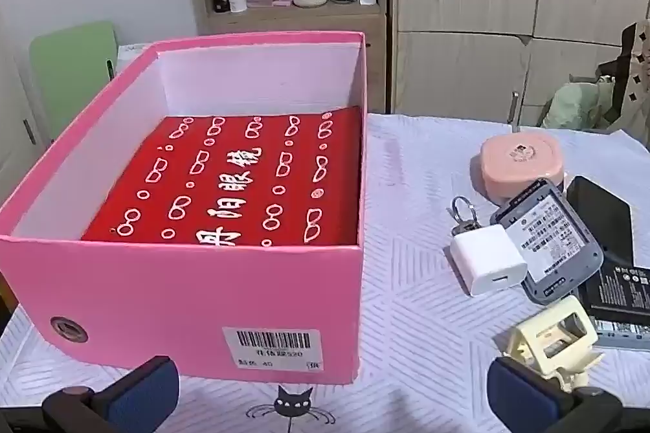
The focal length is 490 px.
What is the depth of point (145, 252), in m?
0.21
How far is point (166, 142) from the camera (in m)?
0.42
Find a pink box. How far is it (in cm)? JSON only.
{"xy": [127, 302], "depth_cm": 23.6}
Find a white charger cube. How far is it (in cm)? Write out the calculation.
Position in the image: (491, 265)
Edges: (477, 228), (500, 290)
Span in the image = √((500 - 477)² + (290 - 228)²) = 66 px
Actual span ≈ 4.6 cm
Depth = focal length × actual span / span in the image = 490 × 4.6 / 66 = 34.2 cm
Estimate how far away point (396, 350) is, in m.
0.29
